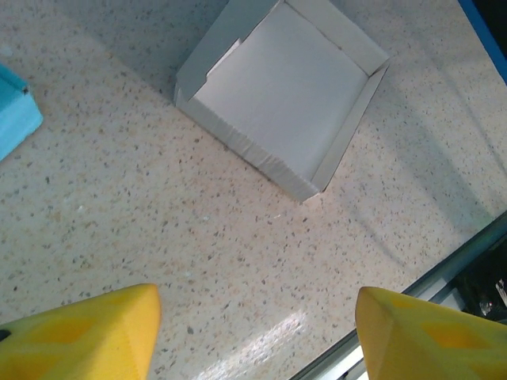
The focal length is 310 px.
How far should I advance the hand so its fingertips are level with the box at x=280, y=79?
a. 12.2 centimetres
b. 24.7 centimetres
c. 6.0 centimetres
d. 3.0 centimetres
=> b
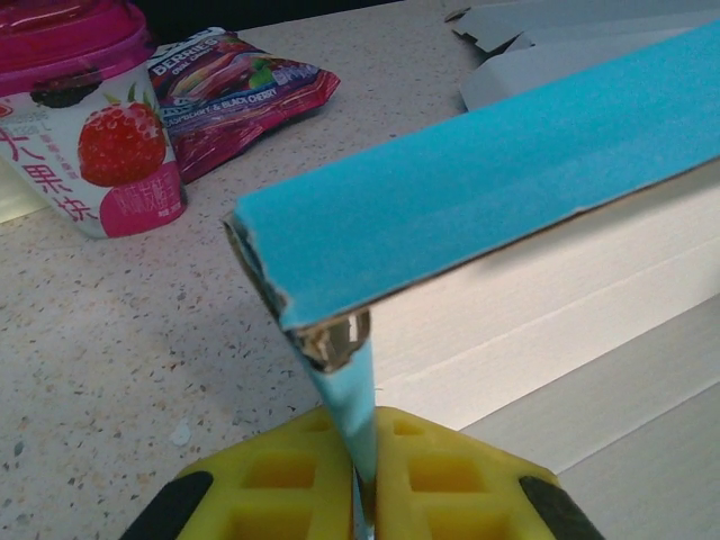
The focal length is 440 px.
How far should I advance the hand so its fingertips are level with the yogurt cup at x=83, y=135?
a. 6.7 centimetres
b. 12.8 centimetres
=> b
